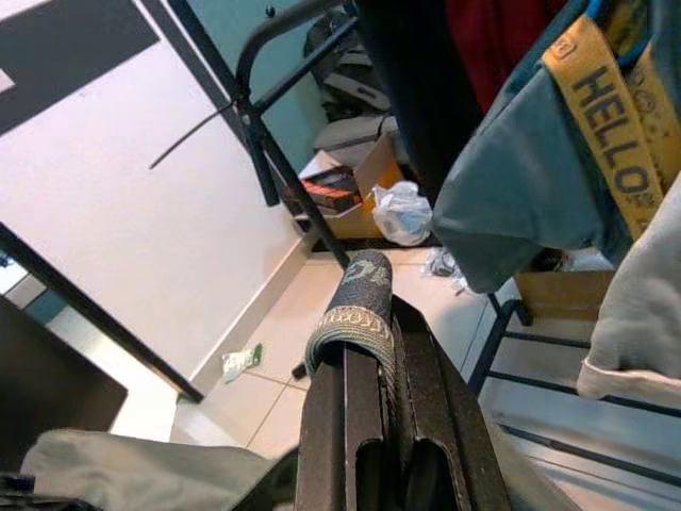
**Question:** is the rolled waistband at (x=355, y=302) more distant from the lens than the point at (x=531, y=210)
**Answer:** no

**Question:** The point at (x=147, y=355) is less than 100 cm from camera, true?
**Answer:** no

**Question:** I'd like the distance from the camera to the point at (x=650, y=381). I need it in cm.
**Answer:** ~22.7 cm

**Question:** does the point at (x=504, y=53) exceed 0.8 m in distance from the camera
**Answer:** no

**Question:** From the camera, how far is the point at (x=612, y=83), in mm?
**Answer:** ~245 mm

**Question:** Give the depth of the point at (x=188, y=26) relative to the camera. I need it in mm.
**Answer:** ~433 mm

